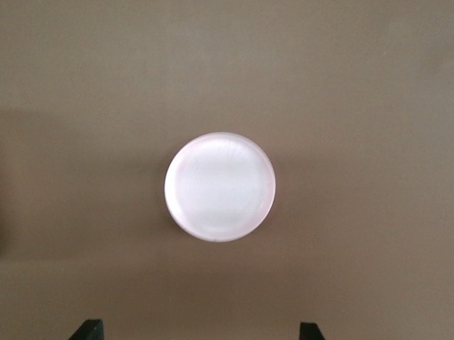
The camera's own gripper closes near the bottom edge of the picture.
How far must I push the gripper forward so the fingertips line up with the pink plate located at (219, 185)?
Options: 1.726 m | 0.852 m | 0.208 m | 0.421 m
0.421 m
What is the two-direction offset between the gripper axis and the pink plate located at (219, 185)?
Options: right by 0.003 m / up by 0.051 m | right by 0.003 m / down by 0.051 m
right by 0.003 m / up by 0.051 m
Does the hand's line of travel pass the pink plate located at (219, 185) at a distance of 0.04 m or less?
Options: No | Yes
No
